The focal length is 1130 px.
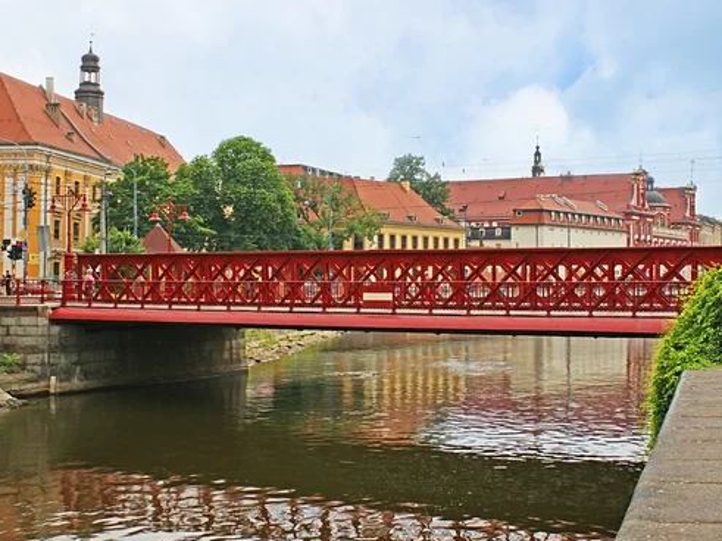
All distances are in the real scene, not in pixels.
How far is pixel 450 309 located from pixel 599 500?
435 inches

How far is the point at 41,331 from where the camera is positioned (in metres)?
36.0

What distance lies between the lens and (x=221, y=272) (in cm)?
3591

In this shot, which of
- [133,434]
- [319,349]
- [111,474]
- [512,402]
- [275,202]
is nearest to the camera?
[111,474]

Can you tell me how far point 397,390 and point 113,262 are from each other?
10531 mm

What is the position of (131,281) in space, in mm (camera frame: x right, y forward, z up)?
(-7356, 36209, -354)

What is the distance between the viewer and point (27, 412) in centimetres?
3186

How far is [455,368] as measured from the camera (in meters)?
45.4

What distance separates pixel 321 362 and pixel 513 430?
21.3 m

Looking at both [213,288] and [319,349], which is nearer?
[213,288]

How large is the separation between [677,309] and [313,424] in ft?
31.8

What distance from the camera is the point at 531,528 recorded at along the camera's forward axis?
58.3 ft

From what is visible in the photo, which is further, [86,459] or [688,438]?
[86,459]

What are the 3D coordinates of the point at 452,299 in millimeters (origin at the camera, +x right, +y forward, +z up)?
(2432, 30058, -765)

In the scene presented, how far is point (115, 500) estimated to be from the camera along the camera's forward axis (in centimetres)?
2036

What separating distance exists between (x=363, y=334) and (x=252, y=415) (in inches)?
1439

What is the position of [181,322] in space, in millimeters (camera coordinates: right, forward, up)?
(-5191, 32657, -1511)

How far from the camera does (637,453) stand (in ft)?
79.4

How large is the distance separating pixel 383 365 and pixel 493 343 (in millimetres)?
16707

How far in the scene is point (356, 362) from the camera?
159 ft

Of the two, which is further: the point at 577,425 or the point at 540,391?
the point at 540,391

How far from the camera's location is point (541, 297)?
2900 cm

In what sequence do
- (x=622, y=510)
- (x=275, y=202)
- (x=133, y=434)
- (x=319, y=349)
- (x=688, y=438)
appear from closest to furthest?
(x=688, y=438), (x=622, y=510), (x=133, y=434), (x=319, y=349), (x=275, y=202)
